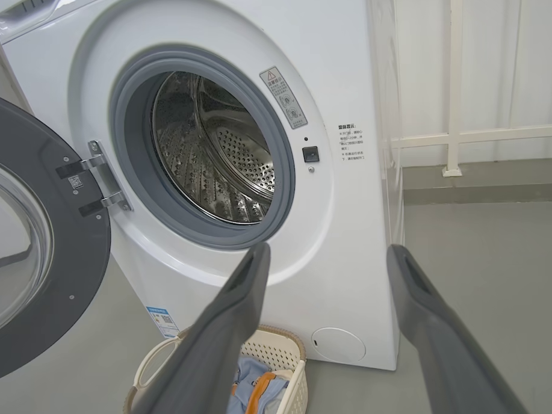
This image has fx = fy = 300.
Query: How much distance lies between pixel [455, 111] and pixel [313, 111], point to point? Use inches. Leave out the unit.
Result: 31.8
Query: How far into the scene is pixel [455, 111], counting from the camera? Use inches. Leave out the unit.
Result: 35.7
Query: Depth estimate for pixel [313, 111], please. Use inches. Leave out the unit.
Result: 14.0
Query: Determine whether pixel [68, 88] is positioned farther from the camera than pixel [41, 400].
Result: No
